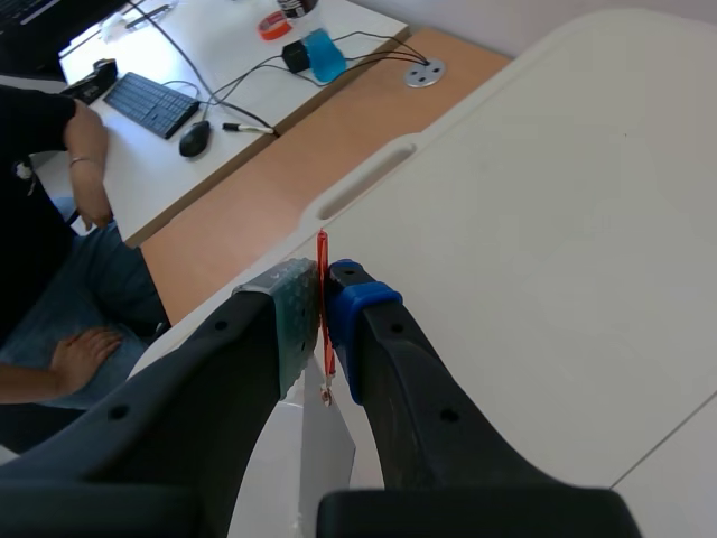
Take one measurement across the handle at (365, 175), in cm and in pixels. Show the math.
Real size ≈ 12.8 cm
Edges: (300, 226), (415, 137)
Size in the image = sqrt((415 - 300)^2 + (226 - 137)^2) = 145 px
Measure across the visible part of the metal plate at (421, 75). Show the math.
Real size ≈ 7.4 cm
Edges: (404, 81), (444, 66)
Size in the image = sqrt((444 - 404)^2 + (81 - 66)^2) = 43 px
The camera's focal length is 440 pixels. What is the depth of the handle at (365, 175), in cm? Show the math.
Distance = focal length * real size / size in the image = 440 * 12.8 / 145 = 38.8 cm
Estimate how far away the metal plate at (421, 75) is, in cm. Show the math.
Distance = focal length * real size / size in the image = 440 * 7.4 / 43 = 75.7 cm
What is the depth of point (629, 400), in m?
0.224
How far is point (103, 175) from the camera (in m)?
0.971
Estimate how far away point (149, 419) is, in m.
0.063
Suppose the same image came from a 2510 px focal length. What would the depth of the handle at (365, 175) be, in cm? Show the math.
Distance = focal length * real size / size in the image = 2510 * 12.8 / 145 = 221.6 cm
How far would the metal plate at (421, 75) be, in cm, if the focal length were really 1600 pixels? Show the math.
Distance = focal length * real size / size in the image = 1600 * 7.4 / 43 = 275.3 cm
